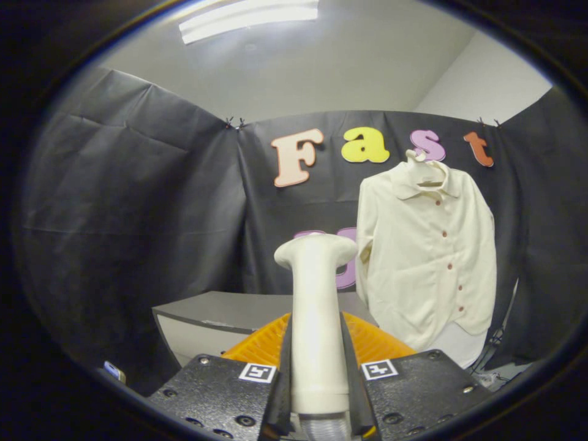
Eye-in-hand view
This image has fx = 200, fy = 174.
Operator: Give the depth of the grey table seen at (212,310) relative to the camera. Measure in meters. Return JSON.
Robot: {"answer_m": 0.420}
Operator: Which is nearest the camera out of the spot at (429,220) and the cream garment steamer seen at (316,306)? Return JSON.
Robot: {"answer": "cream garment steamer seen at (316,306)"}
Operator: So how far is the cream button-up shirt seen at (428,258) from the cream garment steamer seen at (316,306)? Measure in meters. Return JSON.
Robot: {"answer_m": 0.430}
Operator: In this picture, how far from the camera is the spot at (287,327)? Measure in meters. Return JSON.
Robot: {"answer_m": 0.114}
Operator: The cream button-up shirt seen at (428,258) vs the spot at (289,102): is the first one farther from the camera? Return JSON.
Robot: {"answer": false}
